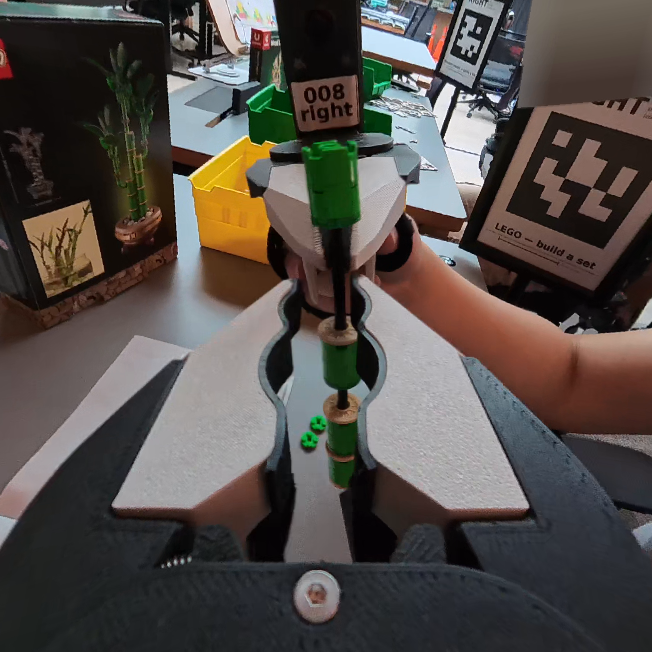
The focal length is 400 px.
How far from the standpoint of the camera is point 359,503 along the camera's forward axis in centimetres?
33.4

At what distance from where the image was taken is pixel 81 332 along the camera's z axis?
0.419 meters

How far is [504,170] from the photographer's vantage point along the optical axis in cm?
61.0

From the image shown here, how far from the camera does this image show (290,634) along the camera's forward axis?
48mm

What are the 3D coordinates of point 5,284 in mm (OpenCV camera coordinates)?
(-312, -41, 394)

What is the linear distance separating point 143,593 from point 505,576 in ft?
0.157

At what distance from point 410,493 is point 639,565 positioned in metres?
0.032

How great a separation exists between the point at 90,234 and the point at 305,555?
36.0cm

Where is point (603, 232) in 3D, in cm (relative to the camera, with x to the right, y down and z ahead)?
(40.2, -13.6, 57.6)

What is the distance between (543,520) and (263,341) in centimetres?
6.8

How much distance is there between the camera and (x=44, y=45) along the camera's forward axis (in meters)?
0.299

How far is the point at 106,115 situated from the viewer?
36.6 centimetres

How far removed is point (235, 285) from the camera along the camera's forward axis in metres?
0.530

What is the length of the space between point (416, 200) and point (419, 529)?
32.65 inches

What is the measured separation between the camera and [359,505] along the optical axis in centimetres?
33.3

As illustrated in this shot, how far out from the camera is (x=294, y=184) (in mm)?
173

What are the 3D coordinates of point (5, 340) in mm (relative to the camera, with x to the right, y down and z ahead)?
(-311, 13, 394)
